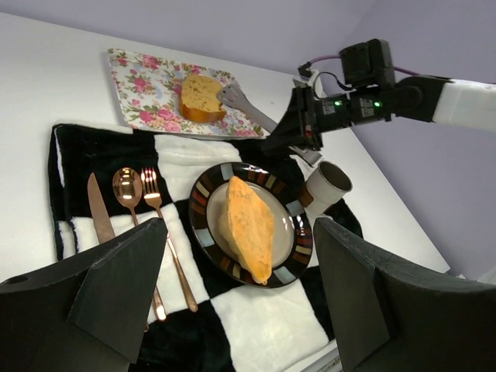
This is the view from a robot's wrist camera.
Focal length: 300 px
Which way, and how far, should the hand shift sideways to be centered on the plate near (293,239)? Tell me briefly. 7.9 centimetres to the right.
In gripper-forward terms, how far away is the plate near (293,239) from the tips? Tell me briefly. Close to 17.4 centimetres.
